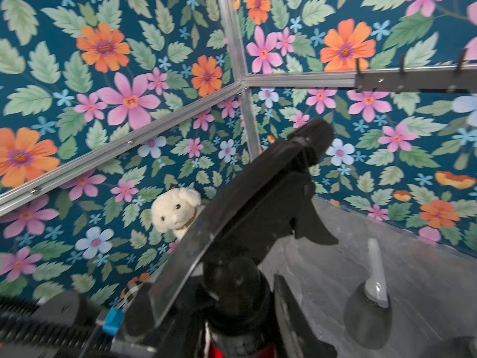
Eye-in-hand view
What vertical correction in the tool frame aligns the tool tip with the smoky-grey spray bottle at (366, 313) (mm)? -> Down: 282 mm
How big is the sideways gap from the hand to the smoky-grey spray bottle at (366, 313), and which way (mm)? -> Right: 238 mm
Give the depth of the smoky-grey spray bottle at (366, 313) relative to the camera. [mm] -> 362 mm
What's the approach distance from the fingertips to the whitish spray nozzle at (376, 273) (mm)? -> 164 mm
To get my fingers lined up with the whitish spray nozzle at (376, 273), which way and how far do I move sideways (mm)? -> Right: 229 mm
